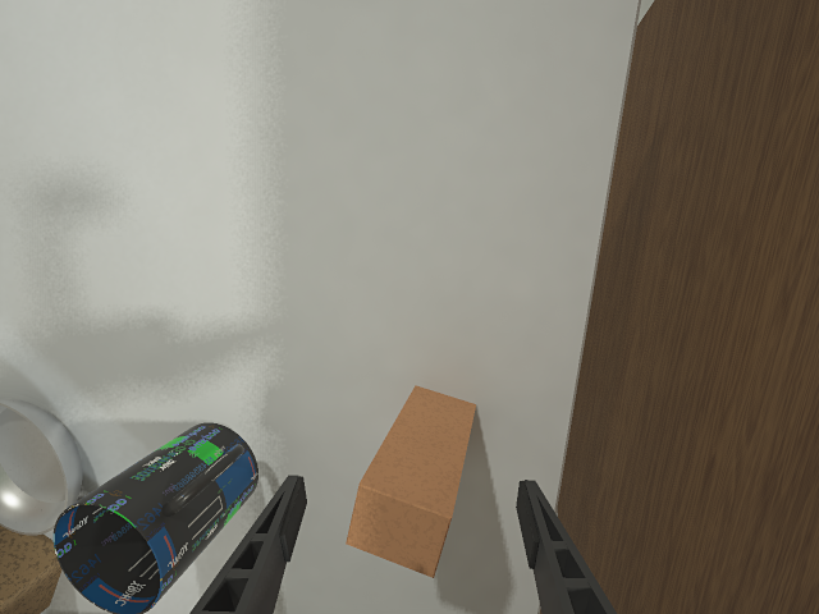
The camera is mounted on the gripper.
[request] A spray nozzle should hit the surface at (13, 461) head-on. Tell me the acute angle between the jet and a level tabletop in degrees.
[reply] 90 degrees
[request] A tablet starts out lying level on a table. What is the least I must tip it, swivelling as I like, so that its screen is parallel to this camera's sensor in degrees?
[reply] 19 degrees
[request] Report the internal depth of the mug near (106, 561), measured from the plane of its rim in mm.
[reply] 114 mm
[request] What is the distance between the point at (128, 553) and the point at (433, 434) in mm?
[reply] 275 mm
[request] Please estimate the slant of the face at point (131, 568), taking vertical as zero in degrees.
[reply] 1 degree
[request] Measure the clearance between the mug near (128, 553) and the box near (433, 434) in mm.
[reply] 124 mm
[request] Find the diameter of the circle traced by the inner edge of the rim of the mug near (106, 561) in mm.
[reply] 87 mm
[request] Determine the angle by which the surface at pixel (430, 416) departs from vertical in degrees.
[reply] 0 degrees
